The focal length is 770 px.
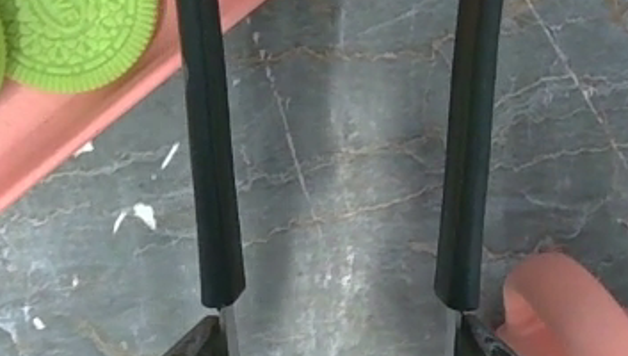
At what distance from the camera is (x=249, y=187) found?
209 millimetres

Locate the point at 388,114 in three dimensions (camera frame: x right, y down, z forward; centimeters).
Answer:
(2.0, -1.7, 21.0)

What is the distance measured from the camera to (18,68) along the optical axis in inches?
7.18

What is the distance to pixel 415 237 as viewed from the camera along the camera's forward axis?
0.22m

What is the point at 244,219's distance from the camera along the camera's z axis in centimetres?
21.1

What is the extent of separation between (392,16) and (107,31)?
2.82 inches

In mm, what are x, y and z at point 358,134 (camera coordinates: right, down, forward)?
(12, -11, 210)

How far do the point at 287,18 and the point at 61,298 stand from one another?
96mm

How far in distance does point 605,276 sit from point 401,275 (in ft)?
0.21

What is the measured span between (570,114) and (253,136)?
0.294 ft

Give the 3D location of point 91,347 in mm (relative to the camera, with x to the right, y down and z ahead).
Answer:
(-62, 48, 214)

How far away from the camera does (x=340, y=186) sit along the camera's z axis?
21.3 centimetres

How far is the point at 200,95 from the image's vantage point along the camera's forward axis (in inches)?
5.20

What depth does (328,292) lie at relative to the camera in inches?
8.67

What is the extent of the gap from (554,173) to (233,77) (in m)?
0.10

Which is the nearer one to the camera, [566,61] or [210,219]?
[210,219]

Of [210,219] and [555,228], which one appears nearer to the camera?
[210,219]

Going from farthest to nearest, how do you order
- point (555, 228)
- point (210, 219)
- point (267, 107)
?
point (555, 228) > point (267, 107) > point (210, 219)

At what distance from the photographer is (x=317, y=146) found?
0.21m

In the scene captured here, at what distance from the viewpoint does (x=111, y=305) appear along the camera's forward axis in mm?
212

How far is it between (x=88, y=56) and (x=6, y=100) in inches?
1.02

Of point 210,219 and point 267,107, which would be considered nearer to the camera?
point 210,219

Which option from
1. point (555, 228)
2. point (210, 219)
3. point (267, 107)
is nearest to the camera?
point (210, 219)
